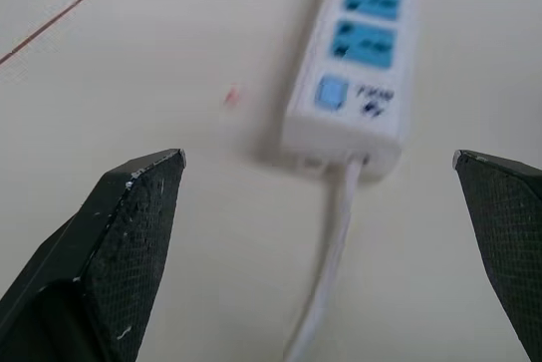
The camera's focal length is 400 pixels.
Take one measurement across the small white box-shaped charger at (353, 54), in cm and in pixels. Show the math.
True size ≈ 5.3 cm
Edge pixels: (307, 47), (412, 65)
Size in the image = √((412 − 307)² + (65 − 47)²) = 107 px
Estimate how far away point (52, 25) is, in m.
0.232
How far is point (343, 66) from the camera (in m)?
0.189
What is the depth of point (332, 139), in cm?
17.4
